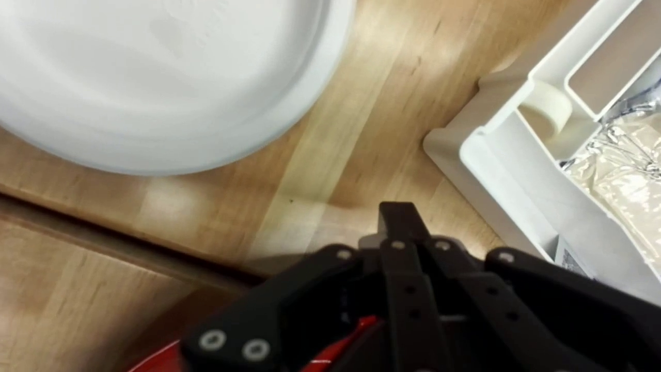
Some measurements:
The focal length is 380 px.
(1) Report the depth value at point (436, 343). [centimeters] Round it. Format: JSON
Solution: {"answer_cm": 8}
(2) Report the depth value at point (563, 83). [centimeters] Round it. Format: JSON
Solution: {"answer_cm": 16}
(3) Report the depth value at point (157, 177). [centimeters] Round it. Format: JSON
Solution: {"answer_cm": 17}
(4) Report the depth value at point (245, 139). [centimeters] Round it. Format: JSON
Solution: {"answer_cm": 15}
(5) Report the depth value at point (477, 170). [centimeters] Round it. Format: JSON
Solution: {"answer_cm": 16}
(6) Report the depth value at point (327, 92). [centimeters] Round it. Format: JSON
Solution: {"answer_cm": 18}
